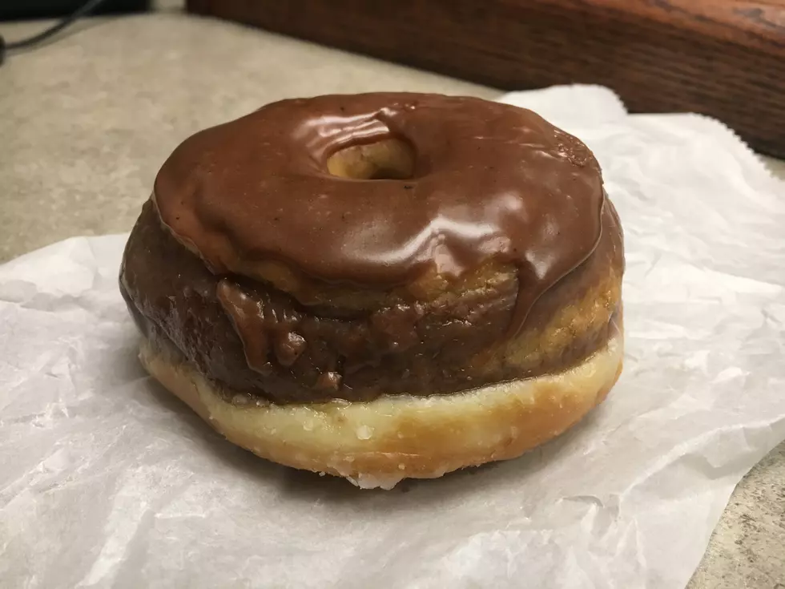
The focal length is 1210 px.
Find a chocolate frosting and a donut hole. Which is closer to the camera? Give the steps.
Chocolate frosting: pixel (384, 218), depth ≈ 21.6 cm
Donut hole: pixel (374, 161), depth ≈ 25.5 cm
Comparison: 21.6 < 25.5
Closer to the camera: chocolate frosting
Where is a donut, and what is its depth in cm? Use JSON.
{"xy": [380, 281], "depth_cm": 21.2}
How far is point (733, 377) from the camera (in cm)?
25.6
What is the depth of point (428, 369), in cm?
21.9
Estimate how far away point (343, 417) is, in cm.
22.0
